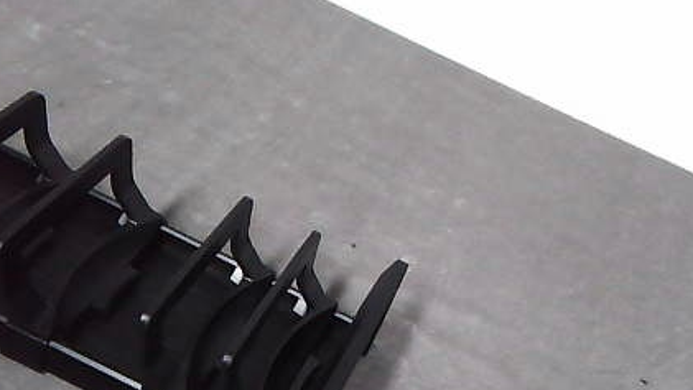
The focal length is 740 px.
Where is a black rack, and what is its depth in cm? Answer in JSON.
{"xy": [242, 334], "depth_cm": 36.1}
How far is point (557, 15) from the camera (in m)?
0.675
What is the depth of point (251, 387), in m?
0.385
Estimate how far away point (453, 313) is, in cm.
51.0
